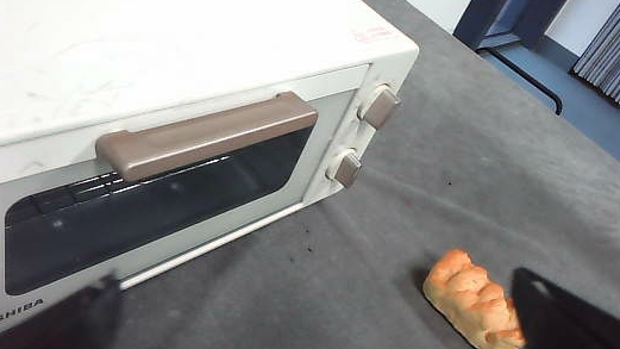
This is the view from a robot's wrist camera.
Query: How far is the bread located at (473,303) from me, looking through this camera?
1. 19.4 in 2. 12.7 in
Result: 1
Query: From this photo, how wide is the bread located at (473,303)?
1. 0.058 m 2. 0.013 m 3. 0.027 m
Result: 1
